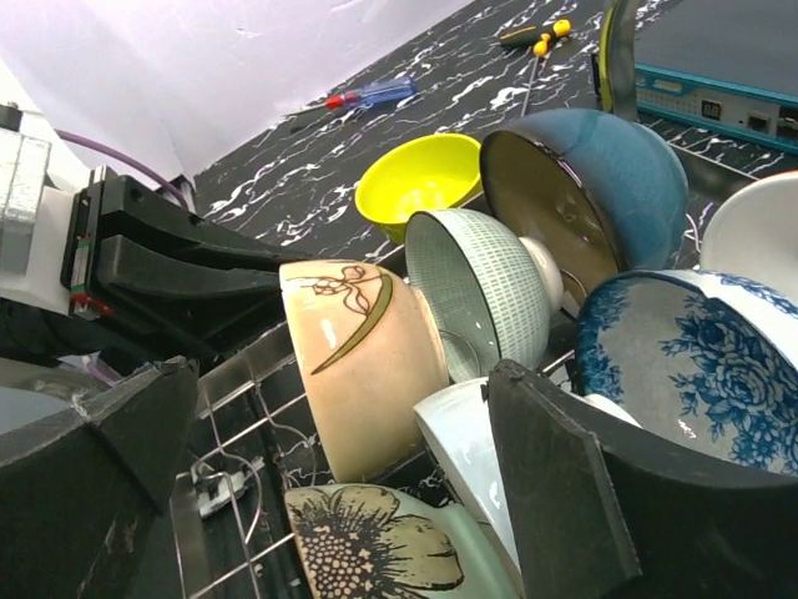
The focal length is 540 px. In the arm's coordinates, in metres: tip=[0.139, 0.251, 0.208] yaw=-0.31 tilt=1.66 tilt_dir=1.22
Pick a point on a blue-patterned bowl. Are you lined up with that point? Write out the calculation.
Blue-patterned bowl: pixel (723, 367)
Where the gripper would land if it went straight down: (502, 587)
Offset right in the picture ≈ 0.124 m
Offset up in the picture ≈ 0.049 m
Picture right, in the arm's axes = (cos(yaw), sin(yaw)) = (cos(-0.31), sin(-0.31)) = (0.952, -0.305)
Picture up, in the arm's axes = (-sin(yaw), cos(yaw)) = (0.305, 0.952)
Move = offset right · picture right + offset up · picture up = 0.124 · (0.952, -0.305) + 0.049 · (0.305, 0.952) = (0.133, 0.009) m
New position = tip + move = (0.139, 0.251) + (0.133, 0.009) = (0.272, 0.260) m
Length of the move = √(0.133² + 0.009²) = 0.133 m
Lined up (within 0.02 m)? 0.133 ≥ 0.02, so no
